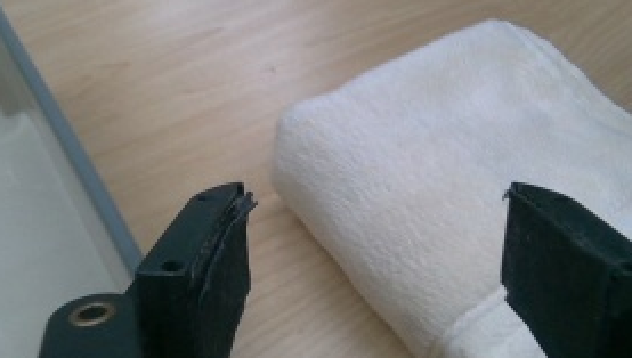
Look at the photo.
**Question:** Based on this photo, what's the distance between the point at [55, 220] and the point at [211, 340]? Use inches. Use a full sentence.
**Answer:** In the real scene, the point at [55, 220] and the point at [211, 340] are separated by 7.6 in, point to point.

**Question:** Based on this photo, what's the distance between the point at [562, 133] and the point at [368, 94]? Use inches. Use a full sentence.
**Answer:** In the real scene, the point at [562, 133] and the point at [368, 94] are separated by 3.6 in, point to point.

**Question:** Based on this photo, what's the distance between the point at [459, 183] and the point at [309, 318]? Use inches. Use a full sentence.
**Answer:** In the real scene, the point at [459, 183] and the point at [309, 318] are separated by 3.3 in, point to point.

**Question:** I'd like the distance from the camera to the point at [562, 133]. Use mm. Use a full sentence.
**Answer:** From the viewpoint of this photo, the point at [562, 133] is 227 mm away.

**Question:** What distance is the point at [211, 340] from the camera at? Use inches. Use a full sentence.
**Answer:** Relative to the camera, the point at [211, 340] sits at a depth of 3.0 in.

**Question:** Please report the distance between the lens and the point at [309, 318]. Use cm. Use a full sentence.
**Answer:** In this image, the depth of the point at [309, 318] is roughly 21.0 cm.

